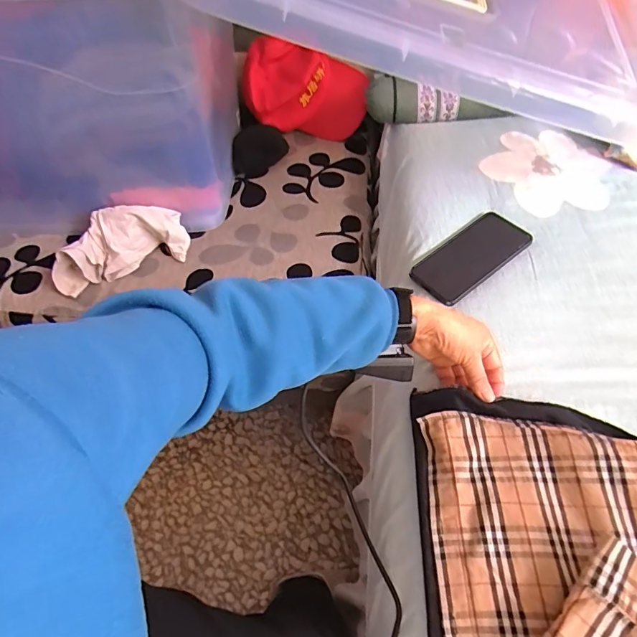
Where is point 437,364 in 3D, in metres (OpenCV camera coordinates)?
(0.139, 0.054, 0.517)

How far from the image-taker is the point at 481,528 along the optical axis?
16.34 inches

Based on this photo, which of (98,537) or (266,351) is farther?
(266,351)

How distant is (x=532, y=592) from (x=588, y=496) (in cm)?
10.3

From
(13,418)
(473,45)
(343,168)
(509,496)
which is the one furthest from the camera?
(343,168)

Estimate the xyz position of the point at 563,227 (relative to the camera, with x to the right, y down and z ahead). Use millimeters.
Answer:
(347, -129, 629)

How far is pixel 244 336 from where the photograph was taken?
14.34 inches

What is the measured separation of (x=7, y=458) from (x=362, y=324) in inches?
11.57

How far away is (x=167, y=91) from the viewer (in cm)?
59.1

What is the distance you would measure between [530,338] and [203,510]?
0.728m

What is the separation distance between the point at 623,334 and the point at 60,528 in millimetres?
589

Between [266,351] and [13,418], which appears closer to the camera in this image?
[13,418]

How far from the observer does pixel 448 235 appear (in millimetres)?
637

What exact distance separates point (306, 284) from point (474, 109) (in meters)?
0.582

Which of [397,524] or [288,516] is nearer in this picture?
[397,524]

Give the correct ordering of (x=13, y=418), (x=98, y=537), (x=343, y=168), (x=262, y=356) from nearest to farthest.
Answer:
(x=13, y=418) → (x=98, y=537) → (x=262, y=356) → (x=343, y=168)

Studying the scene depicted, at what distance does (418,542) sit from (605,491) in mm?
180

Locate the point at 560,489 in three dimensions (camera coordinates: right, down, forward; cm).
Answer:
(23.4, 16.5, 42.8)

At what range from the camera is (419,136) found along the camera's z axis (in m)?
0.764

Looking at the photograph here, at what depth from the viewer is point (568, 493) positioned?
1.389 feet

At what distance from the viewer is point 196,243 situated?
77.6 cm

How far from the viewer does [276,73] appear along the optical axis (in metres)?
0.924

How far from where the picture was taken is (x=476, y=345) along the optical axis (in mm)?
468
